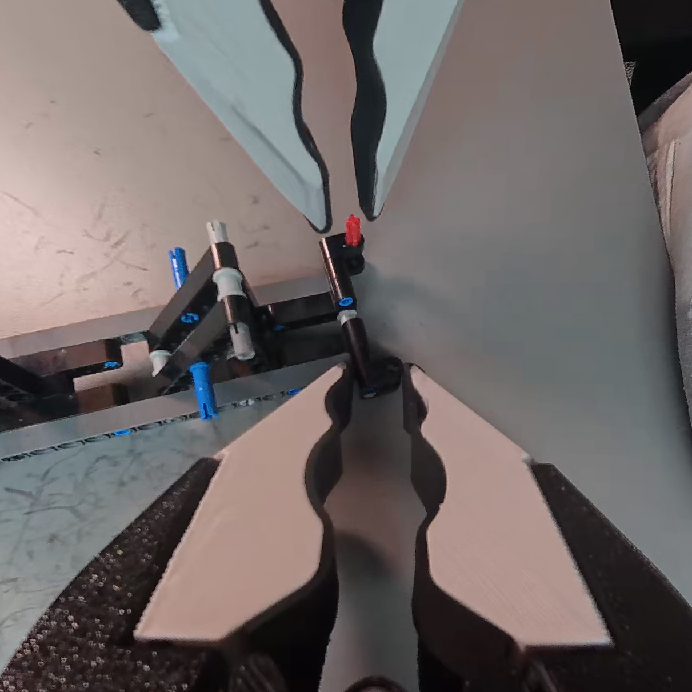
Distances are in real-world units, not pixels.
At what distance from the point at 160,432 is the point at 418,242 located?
117mm

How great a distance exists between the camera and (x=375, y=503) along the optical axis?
14.7cm

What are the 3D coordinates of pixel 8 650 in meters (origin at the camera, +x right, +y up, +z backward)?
(-0.109, -0.099, -0.143)

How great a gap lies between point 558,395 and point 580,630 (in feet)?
0.353

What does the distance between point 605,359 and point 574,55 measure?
13.2 cm

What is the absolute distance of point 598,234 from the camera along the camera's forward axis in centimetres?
17.5

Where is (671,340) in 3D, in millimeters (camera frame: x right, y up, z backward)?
(115, 1, -156)

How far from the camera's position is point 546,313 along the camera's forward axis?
0.165 metres

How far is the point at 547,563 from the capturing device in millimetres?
67

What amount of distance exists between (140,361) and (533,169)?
166mm

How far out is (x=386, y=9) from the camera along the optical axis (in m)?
0.105

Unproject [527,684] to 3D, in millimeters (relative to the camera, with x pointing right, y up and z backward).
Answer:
(25, -47, -55)

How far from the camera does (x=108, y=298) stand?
18.8 cm

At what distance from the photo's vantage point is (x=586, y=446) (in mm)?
146

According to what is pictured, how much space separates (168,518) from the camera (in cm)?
8.1

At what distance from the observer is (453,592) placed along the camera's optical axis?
0.207 ft
